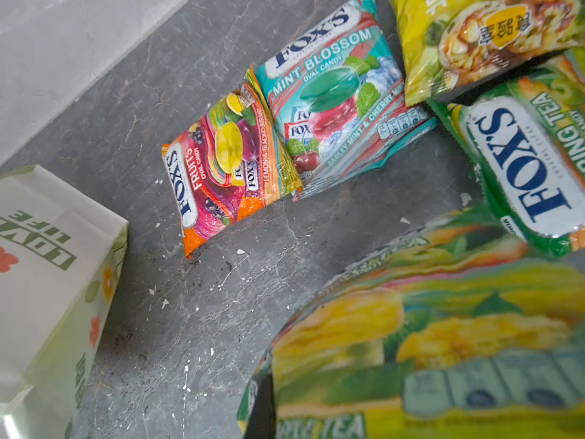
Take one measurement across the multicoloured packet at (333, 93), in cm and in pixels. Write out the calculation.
Physical size: about 13.8 cm
Edges: (303, 34), (371, 168)
Size in pixels = sqrt((371 - 303)^2 + (168 - 34)^2) = 150 px
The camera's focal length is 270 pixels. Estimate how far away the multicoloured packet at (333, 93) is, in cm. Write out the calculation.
Depth = focal length * physical size / size in pixels = 270 * 13.8 / 150 = 24.8 cm
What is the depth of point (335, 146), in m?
0.25
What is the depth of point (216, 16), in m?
0.35
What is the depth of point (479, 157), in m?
0.19
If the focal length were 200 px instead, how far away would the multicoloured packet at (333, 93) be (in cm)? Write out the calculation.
Depth = focal length * physical size / size in pixels = 200 * 13.8 / 150 = 18.4 cm
